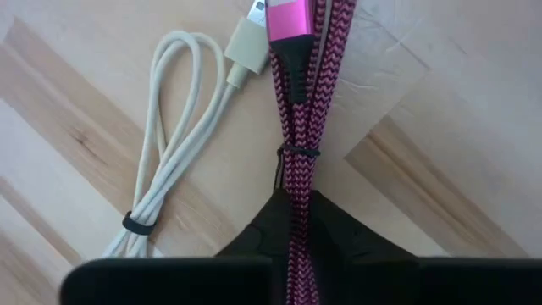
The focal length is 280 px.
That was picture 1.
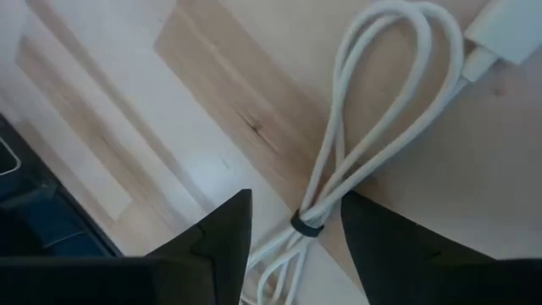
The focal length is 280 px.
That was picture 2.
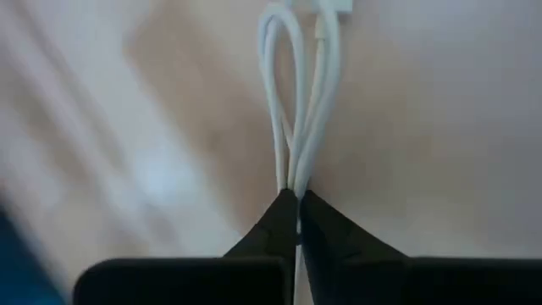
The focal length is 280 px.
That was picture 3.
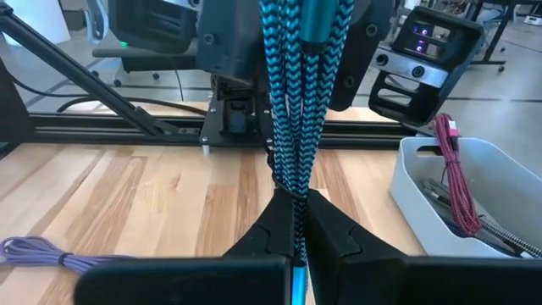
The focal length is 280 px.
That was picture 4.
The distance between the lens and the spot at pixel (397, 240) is 33.9 cm.
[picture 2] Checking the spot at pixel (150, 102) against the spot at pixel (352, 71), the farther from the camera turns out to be the spot at pixel (150, 102).
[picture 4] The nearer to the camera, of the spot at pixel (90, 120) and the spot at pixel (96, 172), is the spot at pixel (96, 172).
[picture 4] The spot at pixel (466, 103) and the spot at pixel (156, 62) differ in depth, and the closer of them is the spot at pixel (156, 62).
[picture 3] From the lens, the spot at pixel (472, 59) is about 7.9 cm away.
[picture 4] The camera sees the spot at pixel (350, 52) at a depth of 13.1 cm.
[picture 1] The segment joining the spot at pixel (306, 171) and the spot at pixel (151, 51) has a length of 7.2 cm.
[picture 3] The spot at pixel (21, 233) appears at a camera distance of 19.7 cm.
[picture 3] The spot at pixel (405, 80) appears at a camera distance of 8.7 cm.
